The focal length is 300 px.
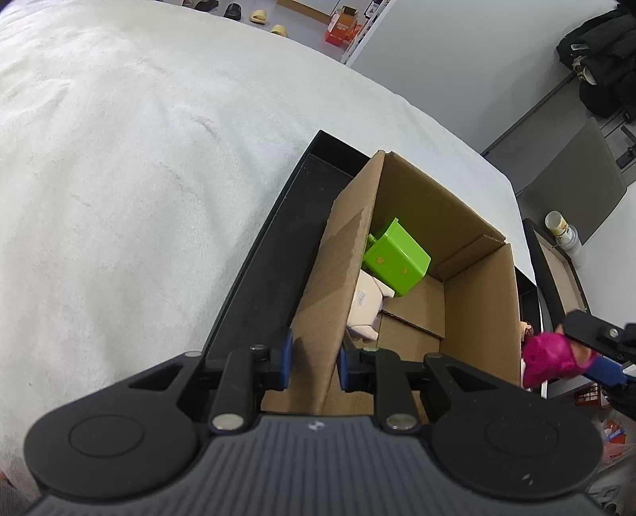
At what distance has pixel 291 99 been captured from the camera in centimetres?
33.9

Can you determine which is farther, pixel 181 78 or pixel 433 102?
pixel 433 102

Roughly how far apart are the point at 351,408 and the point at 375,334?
0.055 meters

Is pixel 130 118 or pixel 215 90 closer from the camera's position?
pixel 130 118

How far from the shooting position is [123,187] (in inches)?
7.56

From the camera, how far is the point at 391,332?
232mm

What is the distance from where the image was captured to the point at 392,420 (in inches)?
2.36

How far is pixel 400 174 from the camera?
0.206 meters

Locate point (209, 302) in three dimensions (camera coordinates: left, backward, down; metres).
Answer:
(0.071, -0.191, 0.024)

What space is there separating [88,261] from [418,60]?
1.447 m

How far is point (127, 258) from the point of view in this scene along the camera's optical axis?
0.569ft

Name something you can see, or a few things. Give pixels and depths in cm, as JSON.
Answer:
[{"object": "pale toy", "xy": [364, 310], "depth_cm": 18.1}, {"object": "green block", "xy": [398, 258], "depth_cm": 21.2}, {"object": "white bed", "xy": [139, 159], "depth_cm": 20.8}]

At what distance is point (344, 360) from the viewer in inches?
4.44

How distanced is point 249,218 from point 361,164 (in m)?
0.137

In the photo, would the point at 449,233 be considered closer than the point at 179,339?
No

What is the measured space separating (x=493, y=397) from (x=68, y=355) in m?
0.208

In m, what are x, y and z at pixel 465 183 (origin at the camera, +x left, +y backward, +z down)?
(-0.252, -0.444, -0.140)

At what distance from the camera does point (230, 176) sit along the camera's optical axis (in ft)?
0.795
